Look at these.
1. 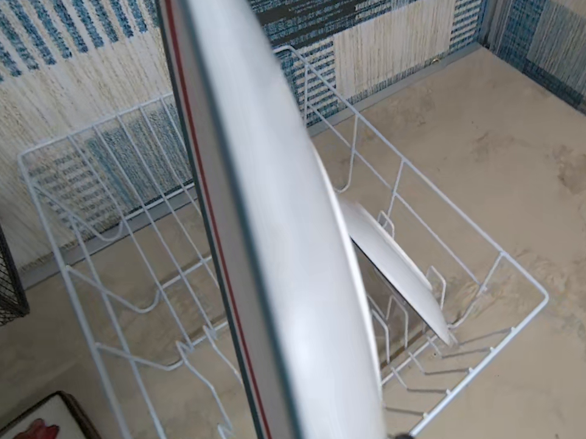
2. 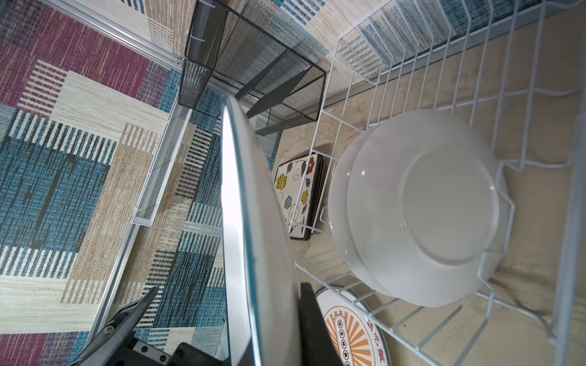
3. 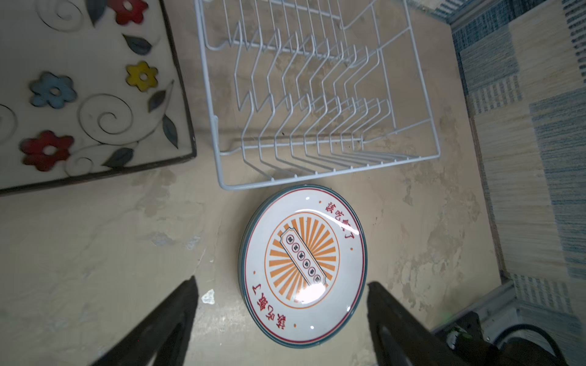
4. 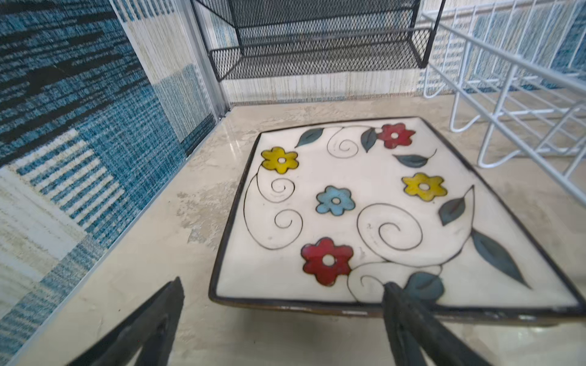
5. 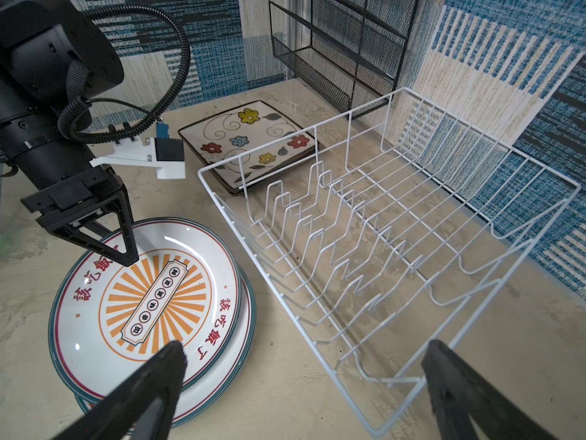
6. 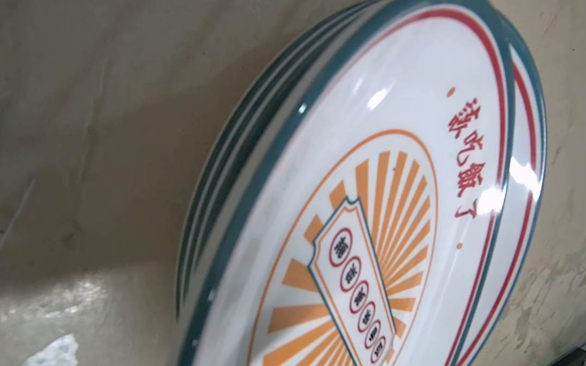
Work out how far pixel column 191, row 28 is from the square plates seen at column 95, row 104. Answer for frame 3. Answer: About 171mm.
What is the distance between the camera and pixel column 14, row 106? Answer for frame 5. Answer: About 225mm from the camera.
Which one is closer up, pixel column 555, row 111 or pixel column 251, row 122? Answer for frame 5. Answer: That's pixel column 555, row 111.
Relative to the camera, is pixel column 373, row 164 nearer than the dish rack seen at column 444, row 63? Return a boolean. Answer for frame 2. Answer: True
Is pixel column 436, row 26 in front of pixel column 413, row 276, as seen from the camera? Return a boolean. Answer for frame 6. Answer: True
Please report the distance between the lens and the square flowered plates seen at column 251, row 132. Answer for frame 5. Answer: It's roughly 534mm from the lens.
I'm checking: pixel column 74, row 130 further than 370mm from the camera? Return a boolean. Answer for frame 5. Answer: False
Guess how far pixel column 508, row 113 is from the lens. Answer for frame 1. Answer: 614mm from the camera.
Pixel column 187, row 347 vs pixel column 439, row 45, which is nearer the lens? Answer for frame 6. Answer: Pixel column 187, row 347 sits closer.
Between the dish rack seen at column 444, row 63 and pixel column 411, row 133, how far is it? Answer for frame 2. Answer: They're about 247mm apart.
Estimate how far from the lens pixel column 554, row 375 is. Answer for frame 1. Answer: 388mm, roughly.
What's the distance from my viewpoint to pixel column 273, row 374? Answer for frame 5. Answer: Around 305mm.
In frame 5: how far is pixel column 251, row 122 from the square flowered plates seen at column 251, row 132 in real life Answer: Around 39mm, point to point.
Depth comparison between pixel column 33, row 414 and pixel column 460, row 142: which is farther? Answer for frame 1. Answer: Pixel column 460, row 142 is further away.
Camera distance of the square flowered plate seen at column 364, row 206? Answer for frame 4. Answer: Depth: 180mm.
